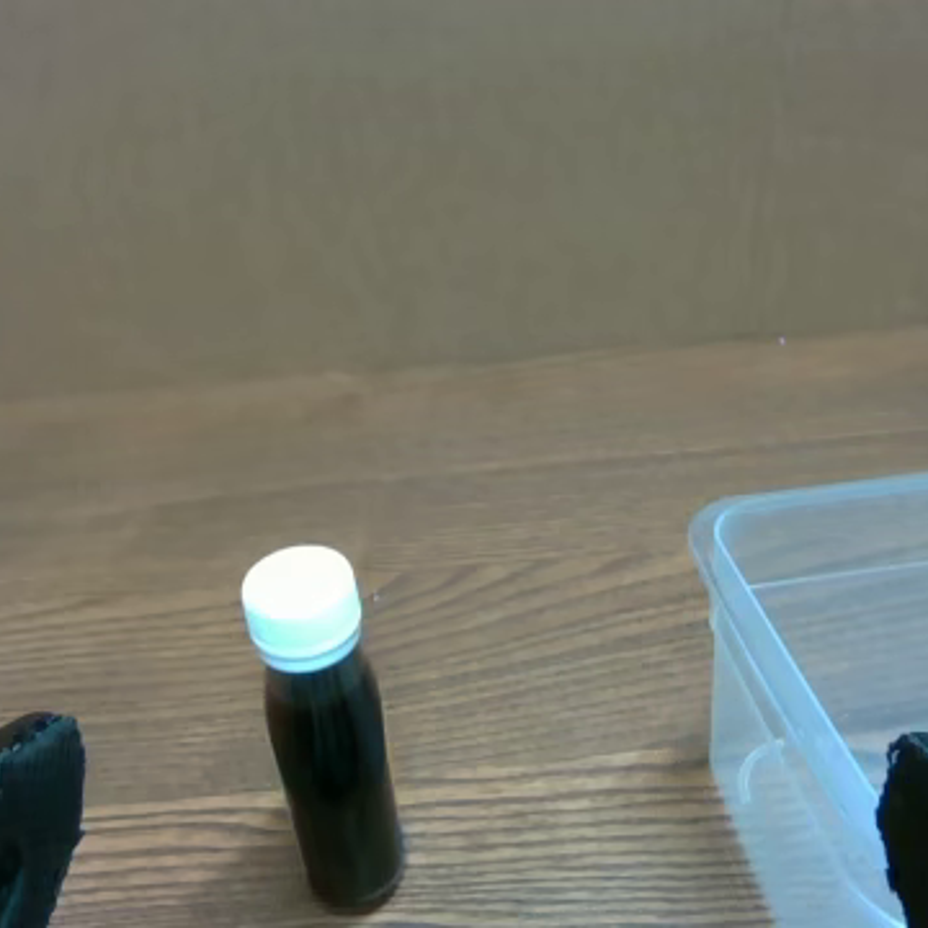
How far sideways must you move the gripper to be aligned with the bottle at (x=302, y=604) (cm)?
left by 4.4 cm
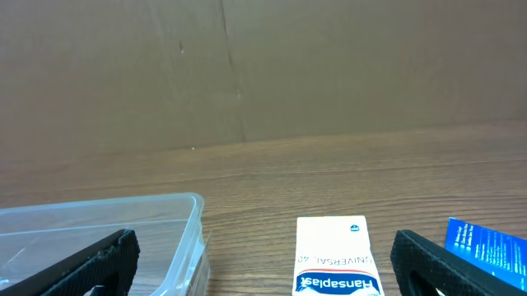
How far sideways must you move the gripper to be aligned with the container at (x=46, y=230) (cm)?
left by 25.3 cm
